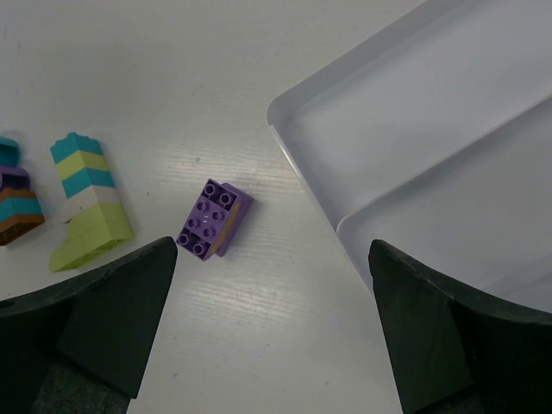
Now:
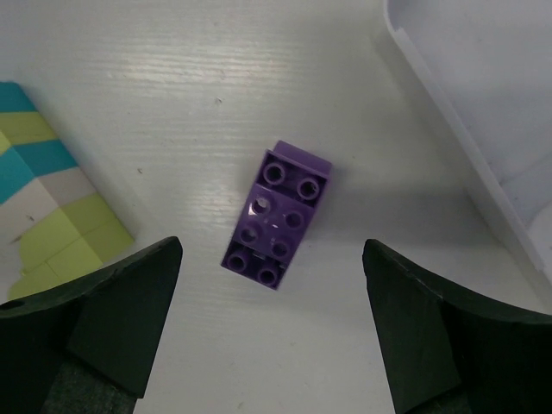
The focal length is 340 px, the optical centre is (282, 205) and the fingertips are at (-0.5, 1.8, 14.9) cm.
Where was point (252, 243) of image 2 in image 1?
[192, 228]
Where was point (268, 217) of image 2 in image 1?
[203, 213]
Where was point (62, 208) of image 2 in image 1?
[99, 203]
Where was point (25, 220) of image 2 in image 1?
[77, 208]
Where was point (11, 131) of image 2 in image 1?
[87, 160]
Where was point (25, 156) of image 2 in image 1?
[90, 173]
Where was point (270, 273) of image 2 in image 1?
[200, 247]
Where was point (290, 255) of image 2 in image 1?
[212, 237]
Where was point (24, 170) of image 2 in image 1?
[87, 180]
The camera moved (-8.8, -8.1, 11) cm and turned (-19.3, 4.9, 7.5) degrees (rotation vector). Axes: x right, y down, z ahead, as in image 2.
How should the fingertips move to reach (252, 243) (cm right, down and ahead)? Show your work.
Match in image 1: (192, 228)
Lens distortion: small
Without the rotation = (192, 228) rotated by (19.3, -4.9, -7.5) degrees = (153, 125)
Shift in y = 125 - 243 = -118 px
Pixels from centre = 125 - 205 = -80 px
Depth = (focal length · move down - pixels from centre · move ahead) / shift = (340 · (-8.1) - (-80) · 11) / (-118) = (-2754 - (-880)) / (-118) = -1874 / (-118) = 15.9 cm
Right of the camera = (x - centre x) · depth / focal length = (252 - 282) · 15.9 / 340 = -1.4 cm
Down from the camera = (y - centre y) · depth / focal length = (243 - 205) · 15.9 / 340 = 1.8 cm
Offset = (right, down, depth) - fingertips = (-1.4, 1.8, 15.9) - (-0.5, 1.8, 14.9) = (-0.9, 0.0, 1.0) cm
Between the fingers? maybe
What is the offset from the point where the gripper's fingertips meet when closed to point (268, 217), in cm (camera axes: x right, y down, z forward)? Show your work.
Match in image 1: (203, 213)
Lens distortion: small
Without the rotation = (203, 213) rotated by (19.3, -4.9, -7.5) degrees = (161, 107)
Shift in y = 107 - 217 = -110 px
Pixels from centre = 107 - 205 = -98 px
Depth = (focal length · move down - pixels from centre · move ahead) / shift = (340 · (-8.1) - (-98) · 11) / (-110) = (-2754 - (-1078)) / (-110) = -1676 / (-110) = 15.2 cm
Right of the camera = (x - centre x) · depth / focal length = (268 - 282) · 15.2 / 340 = -0.6 cm
Down from the camera = (y - centre y) · depth / focal length = (217 - 205) · 15.2 / 340 = 0.5 cm
Offset = (right, down, depth) - fingertips = (-0.6, 0.5, 15.2) - (-0.5, 1.8, 14.9) = (-0.1, -1.3, 0.3) cm
Between the fingers? maybe
